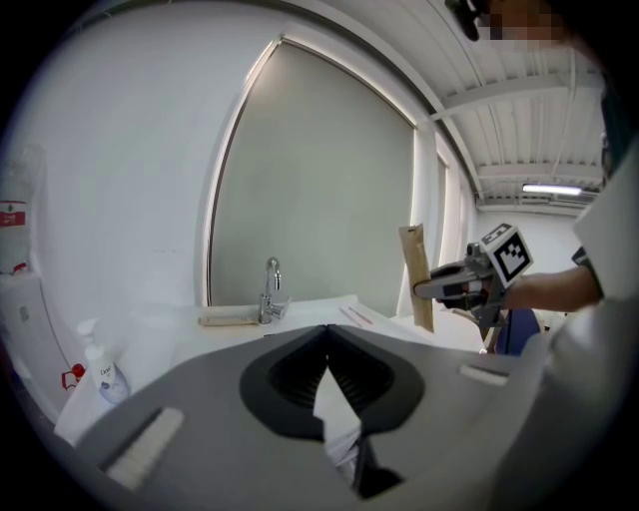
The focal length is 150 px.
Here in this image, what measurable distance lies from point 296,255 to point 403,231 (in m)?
0.588

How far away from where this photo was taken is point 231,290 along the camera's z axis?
2.002ft

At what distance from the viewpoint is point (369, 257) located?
104.9 centimetres

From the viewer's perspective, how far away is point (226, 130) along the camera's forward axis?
46.3 cm

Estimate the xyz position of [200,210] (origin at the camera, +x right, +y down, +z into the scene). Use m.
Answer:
(-0.415, -0.152, 0.414)

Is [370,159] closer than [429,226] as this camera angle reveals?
Yes

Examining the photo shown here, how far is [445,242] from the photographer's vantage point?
1.815 m

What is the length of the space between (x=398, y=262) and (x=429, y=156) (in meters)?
1.157

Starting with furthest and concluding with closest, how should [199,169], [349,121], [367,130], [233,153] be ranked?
[367,130] → [349,121] → [233,153] → [199,169]

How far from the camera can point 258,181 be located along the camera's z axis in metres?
0.609

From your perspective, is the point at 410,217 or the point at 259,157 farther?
the point at 410,217

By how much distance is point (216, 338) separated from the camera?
1.237 ft

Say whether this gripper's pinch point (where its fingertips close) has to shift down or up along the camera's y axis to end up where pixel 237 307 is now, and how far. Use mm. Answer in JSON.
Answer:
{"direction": "down", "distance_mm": 144}

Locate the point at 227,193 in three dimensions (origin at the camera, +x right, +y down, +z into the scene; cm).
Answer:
(-40.8, -26.5, 55.2)

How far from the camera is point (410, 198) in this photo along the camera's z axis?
1.264m

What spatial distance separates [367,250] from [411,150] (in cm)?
122.6

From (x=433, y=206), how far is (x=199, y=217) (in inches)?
68.22

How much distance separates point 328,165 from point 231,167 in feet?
1.679

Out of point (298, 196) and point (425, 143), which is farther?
point (425, 143)

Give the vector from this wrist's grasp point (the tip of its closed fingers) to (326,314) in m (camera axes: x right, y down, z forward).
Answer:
(0.012, 0.225, 0.556)

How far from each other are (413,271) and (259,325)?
0.504 metres

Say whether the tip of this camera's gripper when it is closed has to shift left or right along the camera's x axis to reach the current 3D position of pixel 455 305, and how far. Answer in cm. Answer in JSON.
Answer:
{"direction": "right", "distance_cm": 23.2}

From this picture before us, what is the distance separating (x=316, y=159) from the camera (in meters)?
0.733

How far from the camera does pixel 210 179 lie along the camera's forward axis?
1.509ft

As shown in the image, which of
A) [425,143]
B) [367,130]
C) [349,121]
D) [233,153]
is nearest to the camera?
[233,153]

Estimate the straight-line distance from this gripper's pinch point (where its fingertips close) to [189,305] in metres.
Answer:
0.569

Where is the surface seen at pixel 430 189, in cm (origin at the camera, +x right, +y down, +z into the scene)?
(103.4, -63.0, 118.4)
